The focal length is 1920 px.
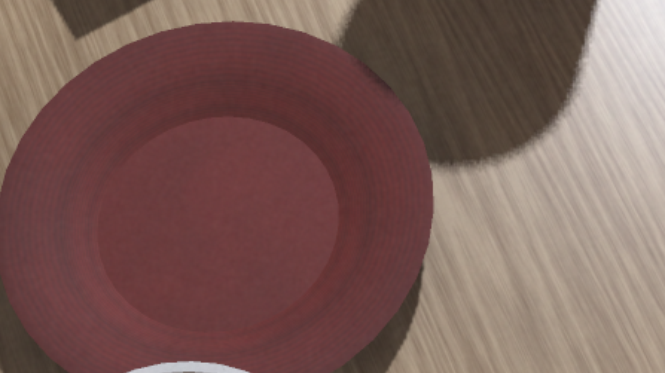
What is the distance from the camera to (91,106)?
66.4cm

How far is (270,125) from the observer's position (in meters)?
0.663

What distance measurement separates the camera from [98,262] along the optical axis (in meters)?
0.644

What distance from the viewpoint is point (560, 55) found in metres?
0.670

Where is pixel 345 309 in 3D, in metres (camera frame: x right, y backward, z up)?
(0.004, -0.618, -0.040)

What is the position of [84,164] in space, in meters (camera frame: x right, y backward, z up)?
(-0.085, -0.657, 0.008)

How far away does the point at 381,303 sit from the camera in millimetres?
615

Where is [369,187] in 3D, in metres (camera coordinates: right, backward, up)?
(0.012, -0.641, 0.000)

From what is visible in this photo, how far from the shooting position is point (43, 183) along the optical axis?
2.138ft

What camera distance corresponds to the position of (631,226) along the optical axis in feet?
2.085

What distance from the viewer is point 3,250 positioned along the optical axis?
0.637 m

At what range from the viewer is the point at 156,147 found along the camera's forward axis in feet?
2.177
